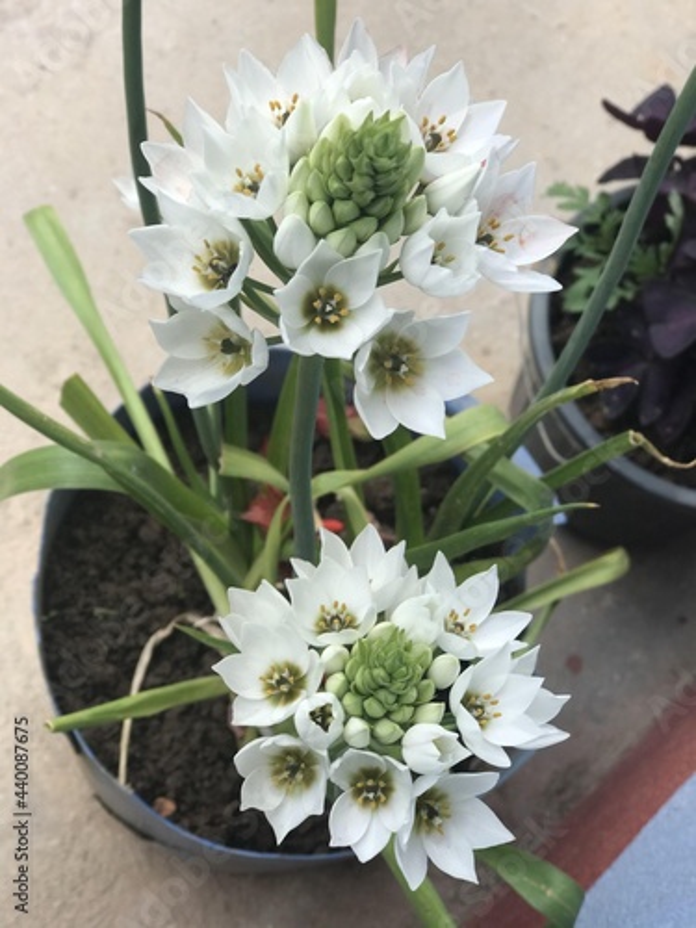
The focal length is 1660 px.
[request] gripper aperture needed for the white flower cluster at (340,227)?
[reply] approx. 11.1 centimetres
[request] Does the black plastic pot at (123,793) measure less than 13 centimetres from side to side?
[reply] no
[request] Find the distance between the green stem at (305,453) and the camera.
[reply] approx. 51.8 centimetres
